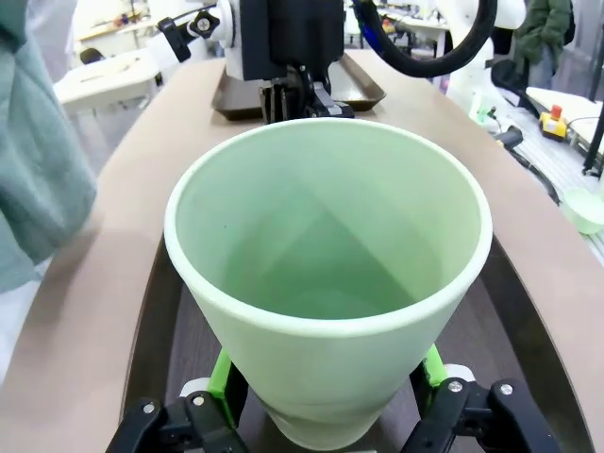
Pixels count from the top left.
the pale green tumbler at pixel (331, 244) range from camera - 5.7in.
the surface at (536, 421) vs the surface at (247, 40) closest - The surface at (536, 421).
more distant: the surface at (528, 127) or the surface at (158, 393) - The surface at (528, 127).
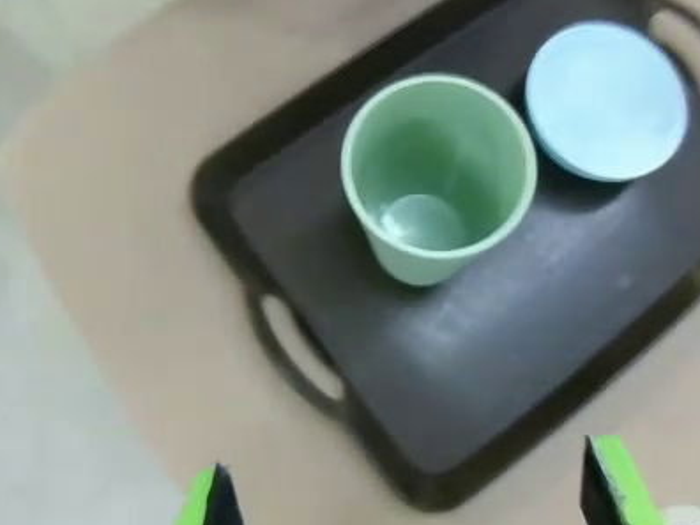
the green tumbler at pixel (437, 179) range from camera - 16.1in.
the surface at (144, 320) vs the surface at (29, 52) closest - The surface at (144, 320).
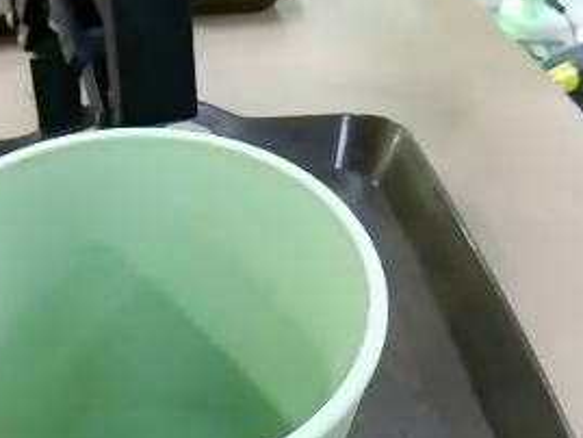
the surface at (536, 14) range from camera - 36.6in.
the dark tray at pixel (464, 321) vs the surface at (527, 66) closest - The dark tray at pixel (464, 321).
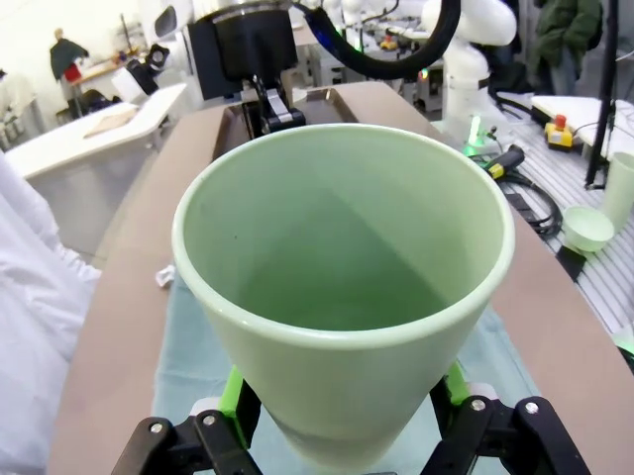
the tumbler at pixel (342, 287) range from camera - 6.0in.
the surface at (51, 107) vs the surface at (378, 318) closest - The surface at (378, 318).
